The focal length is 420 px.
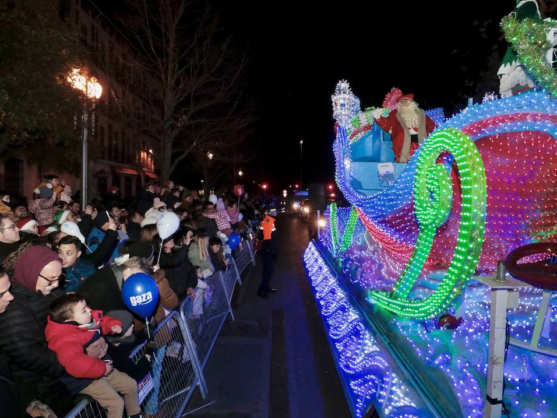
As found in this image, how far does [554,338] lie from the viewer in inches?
170

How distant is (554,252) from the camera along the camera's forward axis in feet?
8.47

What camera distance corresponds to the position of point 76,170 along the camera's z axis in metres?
17.9

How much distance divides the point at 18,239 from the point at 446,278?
4.08m

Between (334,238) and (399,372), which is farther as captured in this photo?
(334,238)

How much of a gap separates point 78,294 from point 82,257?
3650 mm

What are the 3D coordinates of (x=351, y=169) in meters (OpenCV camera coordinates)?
(1.29, -0.69, 7.45)

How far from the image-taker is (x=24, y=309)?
2.95m

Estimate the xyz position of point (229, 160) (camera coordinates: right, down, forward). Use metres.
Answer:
(-2.19, -2.20, 19.01)

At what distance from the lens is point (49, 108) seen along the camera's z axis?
484 inches

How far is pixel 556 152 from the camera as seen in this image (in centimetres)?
367

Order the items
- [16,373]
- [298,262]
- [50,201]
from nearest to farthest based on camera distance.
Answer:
1. [16,373]
2. [50,201]
3. [298,262]

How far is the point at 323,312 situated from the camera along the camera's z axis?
761cm

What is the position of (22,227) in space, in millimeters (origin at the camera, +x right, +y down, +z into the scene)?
(-3869, 274, 6390)

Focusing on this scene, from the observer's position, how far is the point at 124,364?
3.51 metres

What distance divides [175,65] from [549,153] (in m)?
15.4

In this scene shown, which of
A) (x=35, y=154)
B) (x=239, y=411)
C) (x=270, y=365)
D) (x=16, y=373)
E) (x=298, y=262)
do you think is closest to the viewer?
(x=16, y=373)

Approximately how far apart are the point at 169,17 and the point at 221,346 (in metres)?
13.6

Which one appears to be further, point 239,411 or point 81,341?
point 239,411

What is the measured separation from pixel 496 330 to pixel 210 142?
17467 millimetres

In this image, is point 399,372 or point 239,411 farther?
point 239,411

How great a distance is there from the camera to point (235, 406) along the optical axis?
4.68 meters

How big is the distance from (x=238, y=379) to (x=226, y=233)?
19.6 ft
